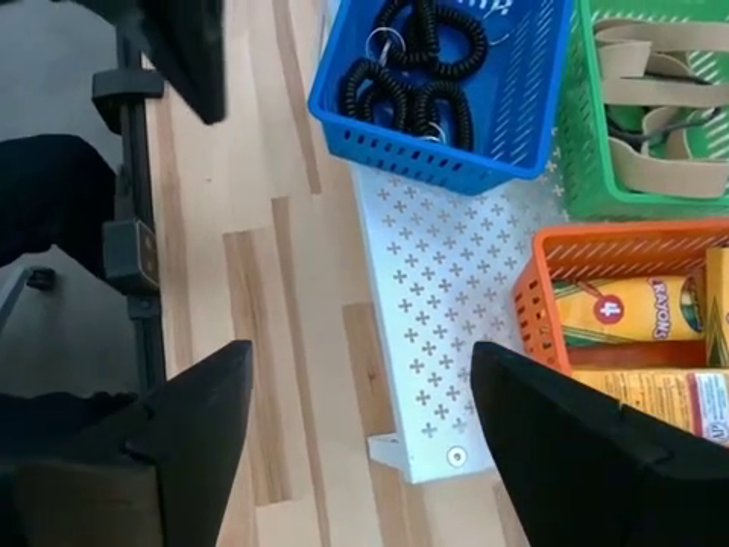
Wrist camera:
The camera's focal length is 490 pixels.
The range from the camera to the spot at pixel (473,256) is 10.9 inches.
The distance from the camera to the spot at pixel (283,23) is 18.4 inches.
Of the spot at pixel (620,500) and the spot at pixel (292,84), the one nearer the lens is the spot at pixel (620,500).
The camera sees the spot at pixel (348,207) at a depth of 16.7 inches.
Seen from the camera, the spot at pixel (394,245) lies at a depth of 10.7 inches.
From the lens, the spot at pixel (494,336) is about 10.4 inches away.
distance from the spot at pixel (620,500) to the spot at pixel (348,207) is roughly 14.7 inches
